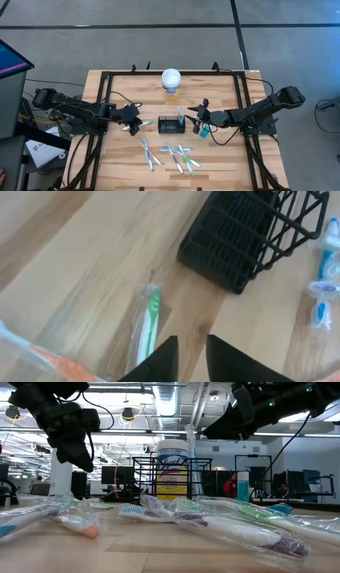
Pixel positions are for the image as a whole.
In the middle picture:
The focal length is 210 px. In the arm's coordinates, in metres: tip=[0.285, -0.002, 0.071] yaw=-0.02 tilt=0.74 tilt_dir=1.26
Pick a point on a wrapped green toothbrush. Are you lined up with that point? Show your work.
Wrapped green toothbrush: at (148, 320)
Spot straight below the gripper: (164, 358)
Offset right in the picture ≈ -0.016 m
Offset up in the picture ≈ 0.033 m
Picture right, in the arm's axes = (cos(yaw), sin(yaw)) = (cos(-0.02), sin(-0.02)) = (1.000, -0.020)
Picture up, in the arm's axes = (-sin(yaw), cos(yaw)) = (0.020, 1.000)
Move = offset right × picture right + offset up × picture up = -0.016 × (1.000, -0.020) + 0.033 × (0.020, 1.000) = (-0.015, 0.033) m
Target = tip + move = (0.285, -0.002) + (-0.015, 0.033) = (0.270, 0.031) m
Length of the move = √((-0.015)² + 0.033²) = 0.036 m
Lined up (within 0.02 m)? 0.036 ≥ 0.02, so no
